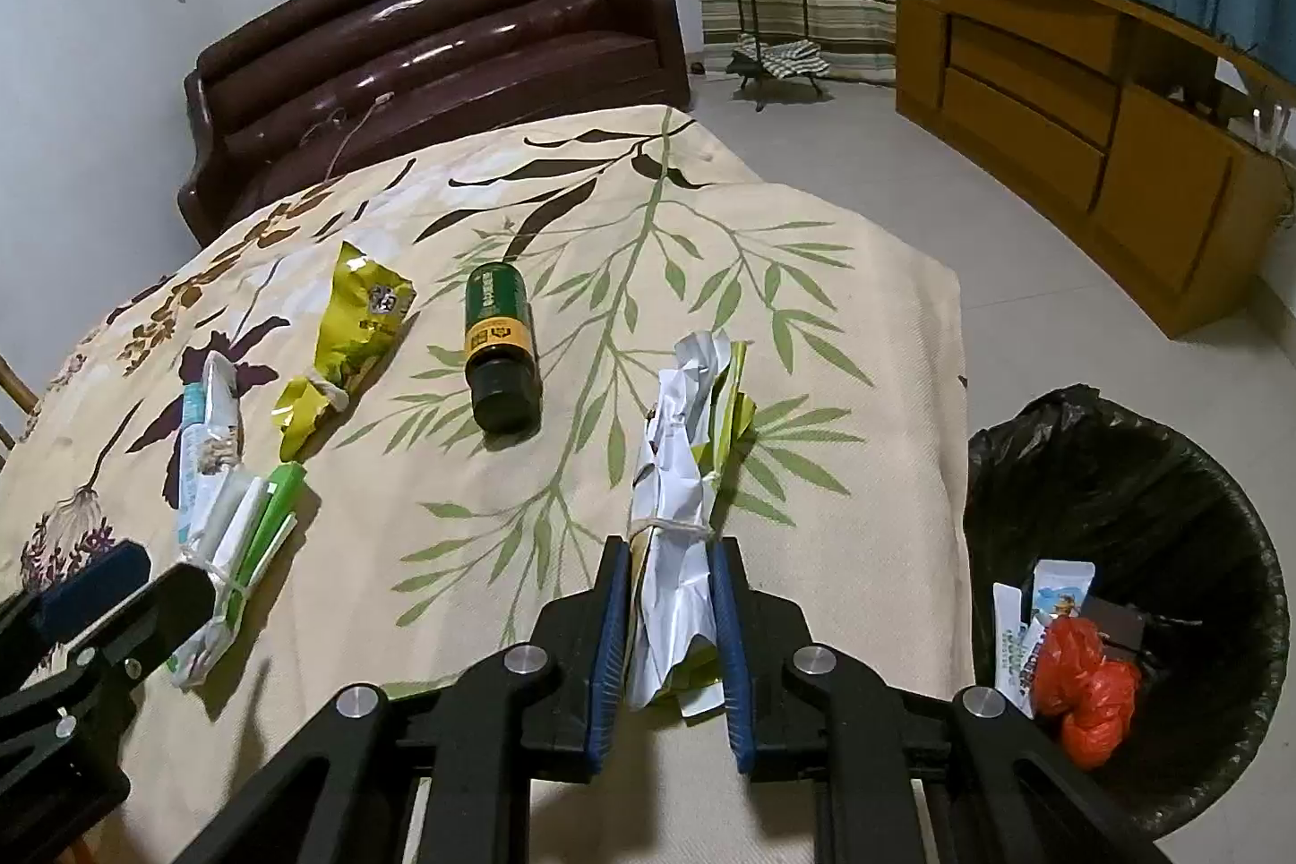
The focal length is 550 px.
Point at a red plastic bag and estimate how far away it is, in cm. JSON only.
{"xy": [1073, 652], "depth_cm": 22.4}
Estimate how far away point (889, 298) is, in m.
0.186
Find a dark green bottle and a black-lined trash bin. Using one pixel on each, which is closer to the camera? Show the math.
Dark green bottle: pixel (501, 364), depth ≈ 16.6 cm
Black-lined trash bin: pixel (1077, 477), depth ≈ 27.4 cm
Compare the depths: 16.6 < 27.4
Closer: dark green bottle
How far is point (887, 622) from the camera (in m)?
0.114
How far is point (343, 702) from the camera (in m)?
0.062
